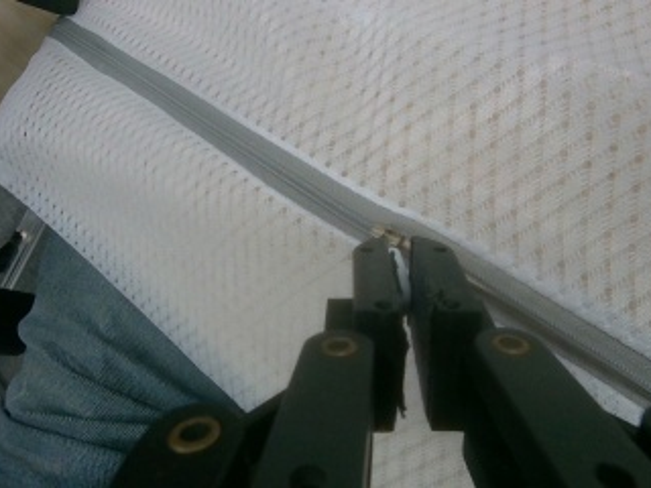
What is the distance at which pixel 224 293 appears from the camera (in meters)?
0.193

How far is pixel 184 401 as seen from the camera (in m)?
0.273

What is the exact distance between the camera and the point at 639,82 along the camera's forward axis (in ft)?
0.440

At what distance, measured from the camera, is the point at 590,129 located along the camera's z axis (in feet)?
0.457

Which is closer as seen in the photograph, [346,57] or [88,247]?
[346,57]

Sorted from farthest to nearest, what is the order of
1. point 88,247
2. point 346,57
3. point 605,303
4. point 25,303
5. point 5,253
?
point 5,253 > point 25,303 > point 88,247 > point 346,57 > point 605,303

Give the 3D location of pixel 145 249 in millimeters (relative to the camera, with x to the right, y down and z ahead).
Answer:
(-84, 2, 215)

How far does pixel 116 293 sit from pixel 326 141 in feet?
0.572

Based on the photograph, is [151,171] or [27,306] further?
[27,306]

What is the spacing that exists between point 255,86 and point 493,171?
0.378 feet

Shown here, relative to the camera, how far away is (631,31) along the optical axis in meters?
0.139

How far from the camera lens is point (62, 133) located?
0.243 m

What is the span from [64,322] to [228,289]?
15.6 centimetres

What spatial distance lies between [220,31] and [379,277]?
179mm

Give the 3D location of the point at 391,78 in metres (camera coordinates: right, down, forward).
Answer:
(0.027, -0.066, 0.175)

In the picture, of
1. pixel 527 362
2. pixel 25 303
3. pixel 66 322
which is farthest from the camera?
pixel 25 303

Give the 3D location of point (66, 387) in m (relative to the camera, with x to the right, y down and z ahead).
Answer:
(-0.156, 0.087, 0.277)

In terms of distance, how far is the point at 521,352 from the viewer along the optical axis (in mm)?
67

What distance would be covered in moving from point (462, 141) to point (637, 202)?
0.060m

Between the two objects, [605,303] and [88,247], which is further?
[88,247]

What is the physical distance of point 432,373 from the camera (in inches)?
3.10

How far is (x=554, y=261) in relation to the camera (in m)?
0.134

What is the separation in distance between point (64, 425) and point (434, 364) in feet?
0.888
